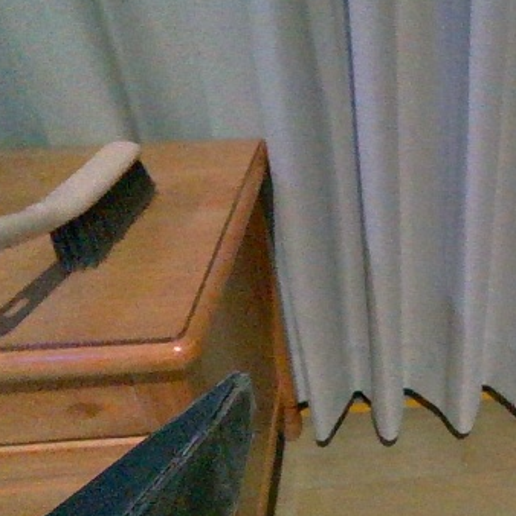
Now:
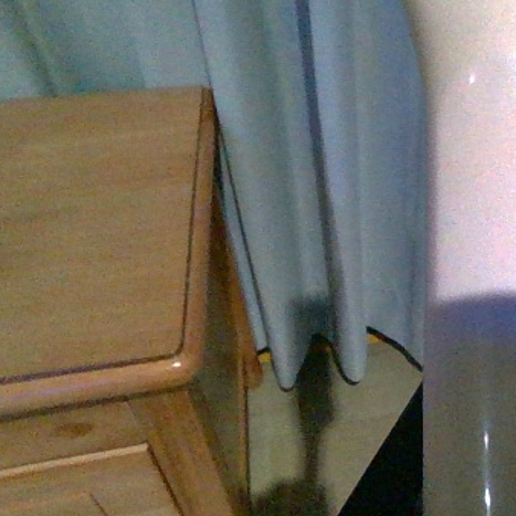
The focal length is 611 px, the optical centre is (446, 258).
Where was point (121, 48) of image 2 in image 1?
[194, 102]
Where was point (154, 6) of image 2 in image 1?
[224, 66]
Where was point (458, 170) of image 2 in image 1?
moved
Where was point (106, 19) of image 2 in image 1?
[183, 77]
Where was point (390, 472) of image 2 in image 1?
on the gripper
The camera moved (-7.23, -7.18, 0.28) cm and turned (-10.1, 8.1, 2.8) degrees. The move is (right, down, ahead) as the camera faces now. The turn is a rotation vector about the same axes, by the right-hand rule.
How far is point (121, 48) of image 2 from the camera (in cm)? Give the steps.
Same point in image 1: (194, 102)
Lens distortion: small
Without the rotation = (194, 102) rotated by (10.1, -8.1, -2.8) degrees = (53, -20)
Disparity in x = 53 − 121 = -68 px
Pixels from centre = 53 − 446 = -393 px
Depth = (focal length × move right − pixels from centre × move ahead) / disparity = (611 × (-7.23) − (-393) × 0.28) / (-68) = (-4417.53 − (-110.04)) / (-68) = -4307.49 / (-68) = 63.3 cm
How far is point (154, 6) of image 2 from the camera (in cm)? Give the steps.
Same point in image 1: (224, 66)
Lens distortion: small
Without the rotation = (224, 66) rotated by (10.1, -8.1, -2.8) degrees = (84, -64)
Disparity in x = 84 − 154 = -70 px
Pixels from centre = 84 − 446 = -362 px
Depth = (focal length × move right − pixels from centre × move ahead) / disparity = (611 × (-7.23) − (-362) × 0.28) / (-70) = (-4417.53 − (-101.36)) / (-70) = -4316.17 / (-70) = 61.7 cm
